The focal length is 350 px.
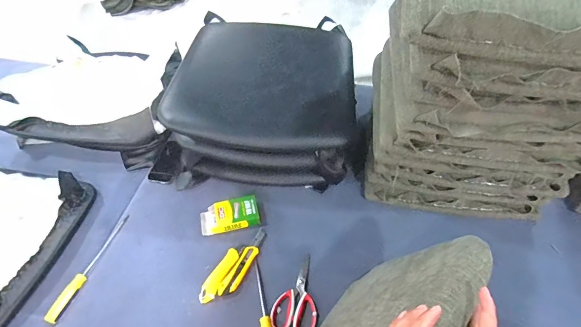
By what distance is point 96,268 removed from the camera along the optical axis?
91.7 centimetres

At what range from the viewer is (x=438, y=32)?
0.522 meters

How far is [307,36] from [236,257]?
0.649 meters

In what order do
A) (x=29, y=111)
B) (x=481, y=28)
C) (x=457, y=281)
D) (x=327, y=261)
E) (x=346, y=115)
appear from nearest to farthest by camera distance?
(x=457, y=281) → (x=481, y=28) → (x=327, y=261) → (x=346, y=115) → (x=29, y=111)

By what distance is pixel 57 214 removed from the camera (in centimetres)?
100.4

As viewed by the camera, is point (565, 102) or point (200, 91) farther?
point (200, 91)

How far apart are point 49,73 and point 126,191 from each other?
63.5 centimetres

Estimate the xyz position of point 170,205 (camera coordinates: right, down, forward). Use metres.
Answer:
(-0.355, 0.123, 1.042)

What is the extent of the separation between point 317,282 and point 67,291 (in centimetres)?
62.9

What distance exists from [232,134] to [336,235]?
1.231ft

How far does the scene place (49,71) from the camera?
1340 millimetres

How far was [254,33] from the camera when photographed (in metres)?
1.021

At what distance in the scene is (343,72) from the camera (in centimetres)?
99.8

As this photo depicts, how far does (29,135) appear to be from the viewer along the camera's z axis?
1.161 meters

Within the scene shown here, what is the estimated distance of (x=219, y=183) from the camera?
3.571 ft

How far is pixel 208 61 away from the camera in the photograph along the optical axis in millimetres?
985

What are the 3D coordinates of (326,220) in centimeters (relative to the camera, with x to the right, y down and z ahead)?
(9.8, 15.4, 95.1)

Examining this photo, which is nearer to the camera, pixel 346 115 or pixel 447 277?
pixel 447 277

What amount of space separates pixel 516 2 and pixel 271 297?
29.53 inches

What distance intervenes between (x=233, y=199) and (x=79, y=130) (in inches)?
22.90

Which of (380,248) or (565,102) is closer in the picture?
(565,102)

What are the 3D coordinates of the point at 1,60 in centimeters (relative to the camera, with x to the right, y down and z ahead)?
(-144.4, -51.3, 176.2)

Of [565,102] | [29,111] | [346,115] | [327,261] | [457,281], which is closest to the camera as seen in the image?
[457,281]
